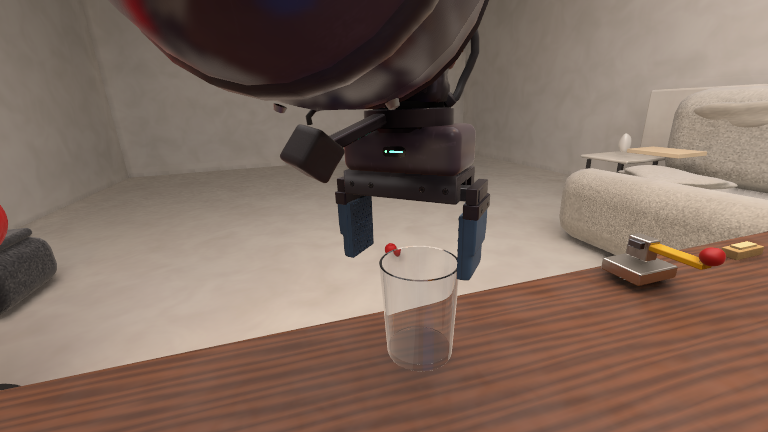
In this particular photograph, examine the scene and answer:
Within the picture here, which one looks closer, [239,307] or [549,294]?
[549,294]

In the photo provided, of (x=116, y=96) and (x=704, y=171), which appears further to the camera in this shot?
(x=116, y=96)

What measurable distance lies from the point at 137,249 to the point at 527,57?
19.050ft

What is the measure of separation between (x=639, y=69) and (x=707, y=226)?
2.976 m

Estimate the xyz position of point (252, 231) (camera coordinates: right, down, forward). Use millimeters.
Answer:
(-1192, 140, 3041)

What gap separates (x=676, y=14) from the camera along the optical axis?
337.9 cm

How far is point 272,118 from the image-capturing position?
6.341m

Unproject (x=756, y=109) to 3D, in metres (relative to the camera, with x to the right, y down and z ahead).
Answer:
(2.453, -0.701, 2.209)

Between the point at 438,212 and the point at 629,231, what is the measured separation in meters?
1.638

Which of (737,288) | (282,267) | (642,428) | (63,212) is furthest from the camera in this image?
(63,212)

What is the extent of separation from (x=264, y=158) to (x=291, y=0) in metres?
6.912

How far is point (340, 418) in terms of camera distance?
0.899ft

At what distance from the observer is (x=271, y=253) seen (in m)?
2.556

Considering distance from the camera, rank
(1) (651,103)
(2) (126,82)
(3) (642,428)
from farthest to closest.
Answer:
(2) (126,82) > (1) (651,103) > (3) (642,428)

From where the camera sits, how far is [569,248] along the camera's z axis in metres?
2.457

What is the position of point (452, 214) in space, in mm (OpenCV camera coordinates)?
(676, -15, 3312)

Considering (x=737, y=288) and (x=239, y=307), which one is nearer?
(x=737, y=288)

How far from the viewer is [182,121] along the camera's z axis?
5.927 metres

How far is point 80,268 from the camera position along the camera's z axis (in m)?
2.418

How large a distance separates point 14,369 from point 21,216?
9.756 feet

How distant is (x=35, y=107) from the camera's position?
3.845 m

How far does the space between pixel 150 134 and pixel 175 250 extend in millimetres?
4320

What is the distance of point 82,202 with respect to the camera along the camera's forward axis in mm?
4306
